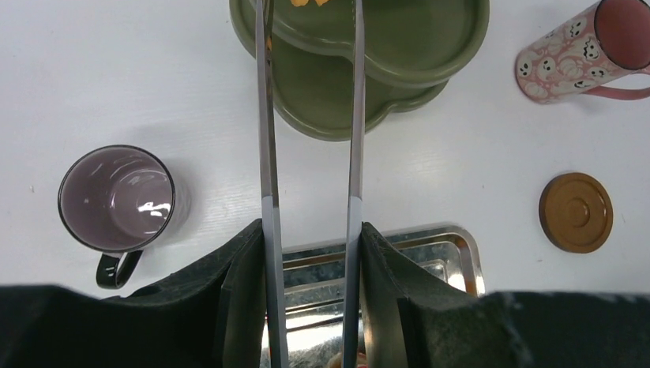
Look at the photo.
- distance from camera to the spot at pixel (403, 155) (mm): 426
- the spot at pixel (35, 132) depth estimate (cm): 35
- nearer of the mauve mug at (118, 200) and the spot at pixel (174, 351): spot at pixel (174, 351)
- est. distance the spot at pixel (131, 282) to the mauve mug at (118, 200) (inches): 3
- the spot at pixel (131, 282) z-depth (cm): 35
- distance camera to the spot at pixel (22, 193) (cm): 34
